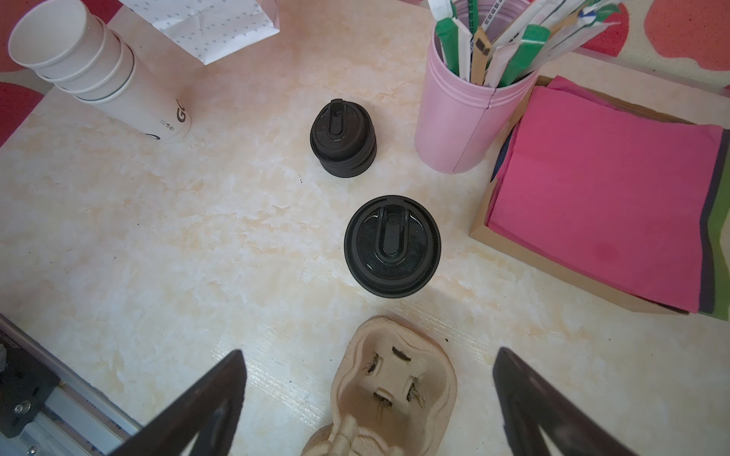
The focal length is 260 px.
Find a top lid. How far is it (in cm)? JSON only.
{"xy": [340, 127], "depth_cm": 33.4}
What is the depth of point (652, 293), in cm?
26.2
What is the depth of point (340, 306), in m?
0.333
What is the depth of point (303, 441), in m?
0.297
